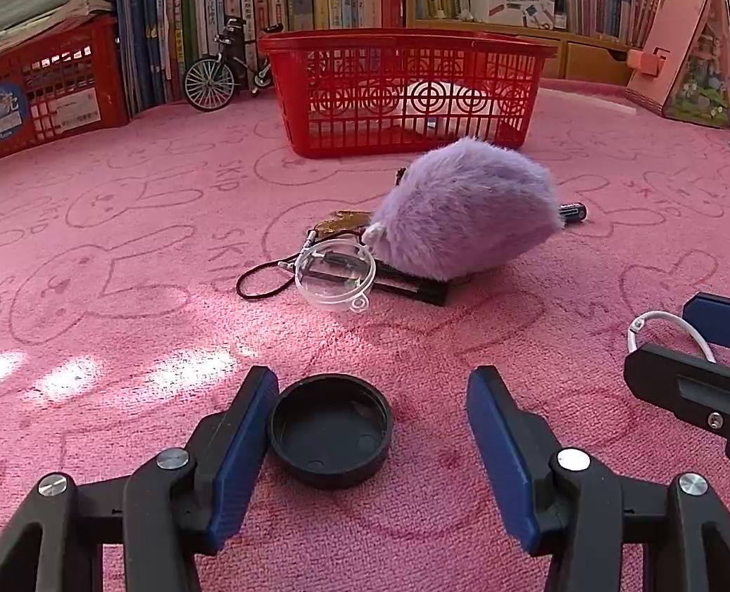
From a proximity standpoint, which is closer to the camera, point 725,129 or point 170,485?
point 170,485

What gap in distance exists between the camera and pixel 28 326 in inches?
5.92

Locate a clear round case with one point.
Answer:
(336, 275)

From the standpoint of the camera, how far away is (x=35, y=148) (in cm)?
38.9

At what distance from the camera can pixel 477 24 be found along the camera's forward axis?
19.11 inches

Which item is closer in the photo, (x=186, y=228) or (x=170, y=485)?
(x=170, y=485)

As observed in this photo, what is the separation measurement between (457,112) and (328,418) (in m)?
0.237

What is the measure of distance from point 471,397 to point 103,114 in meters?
0.511

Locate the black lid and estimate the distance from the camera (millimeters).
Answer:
(330, 429), 118 millimeters

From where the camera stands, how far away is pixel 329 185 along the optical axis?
25.0 centimetres

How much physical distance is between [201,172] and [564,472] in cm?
27.9

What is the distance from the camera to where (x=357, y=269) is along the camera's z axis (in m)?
0.172

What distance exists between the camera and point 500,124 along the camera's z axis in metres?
0.290

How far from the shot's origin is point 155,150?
32.5 centimetres

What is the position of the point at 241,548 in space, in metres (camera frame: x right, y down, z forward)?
(-0.030, 0.063, 0.091)

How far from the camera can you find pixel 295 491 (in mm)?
105

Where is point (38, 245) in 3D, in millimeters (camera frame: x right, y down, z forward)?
(-198, -26, 206)

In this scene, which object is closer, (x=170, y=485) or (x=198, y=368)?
(x=170, y=485)

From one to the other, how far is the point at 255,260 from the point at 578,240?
0.158 metres
